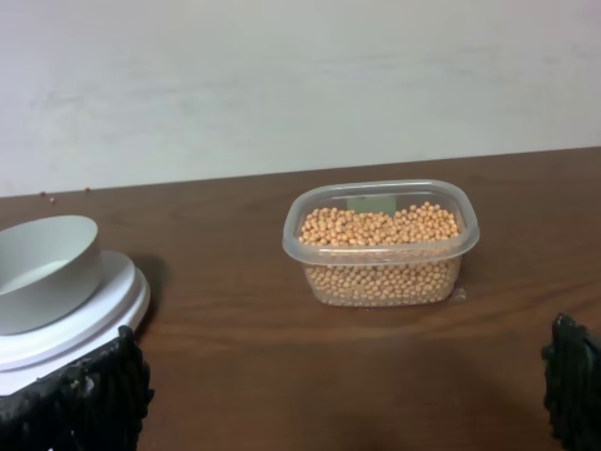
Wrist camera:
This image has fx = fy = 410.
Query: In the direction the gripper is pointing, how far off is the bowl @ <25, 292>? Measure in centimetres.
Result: roughly 16.7 cm
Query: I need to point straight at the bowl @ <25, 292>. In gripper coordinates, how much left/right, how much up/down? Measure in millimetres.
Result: 224 mm to the left / 93 mm down
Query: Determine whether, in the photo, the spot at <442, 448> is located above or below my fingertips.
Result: below
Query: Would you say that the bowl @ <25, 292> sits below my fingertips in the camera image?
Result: no
